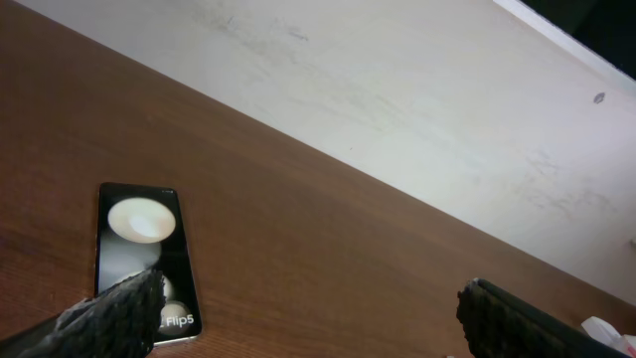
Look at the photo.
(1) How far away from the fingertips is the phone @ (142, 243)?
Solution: roughly 239 mm
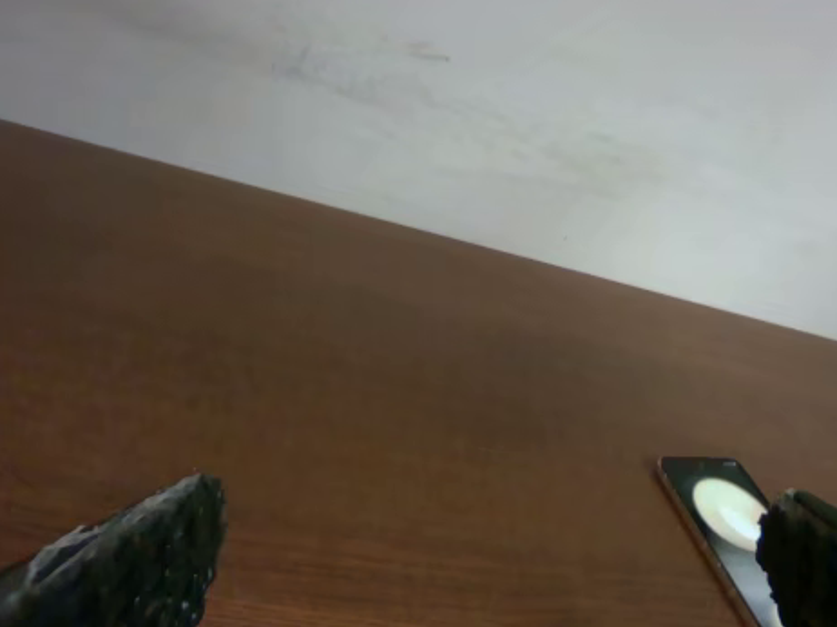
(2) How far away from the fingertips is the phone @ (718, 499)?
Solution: roughly 337 mm
